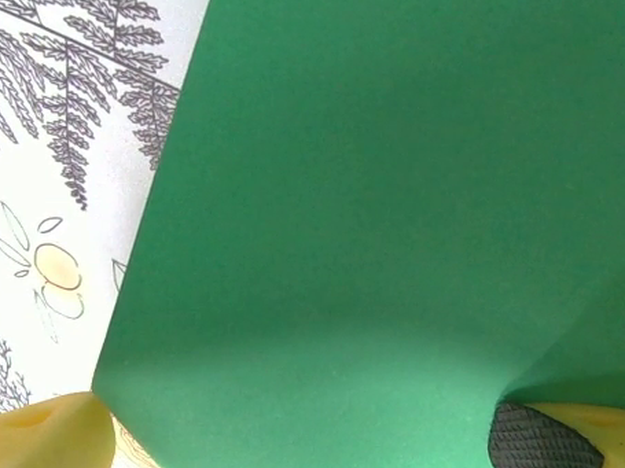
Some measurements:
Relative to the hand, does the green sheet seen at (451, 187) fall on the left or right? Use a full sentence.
To center on the green sheet seen at (451, 187), the arm must translate right.
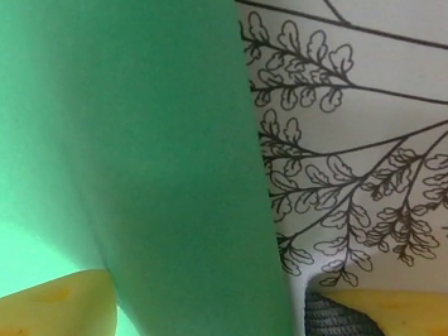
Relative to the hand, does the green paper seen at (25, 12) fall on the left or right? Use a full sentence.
To center on the green paper seen at (25, 12), the arm must translate left.
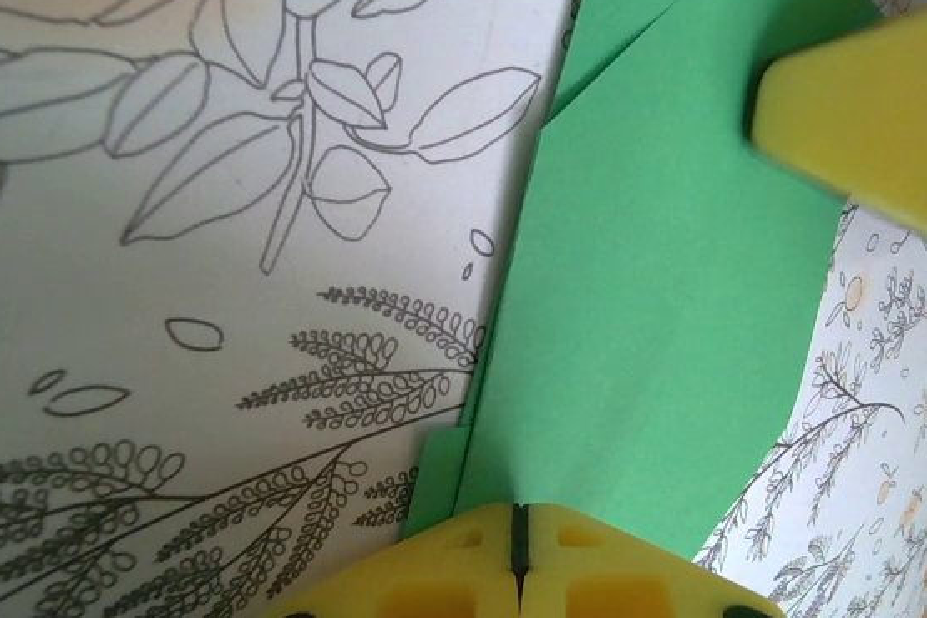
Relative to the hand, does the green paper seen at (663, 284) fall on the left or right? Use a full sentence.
To center on the green paper seen at (663, 284), the arm must translate right.
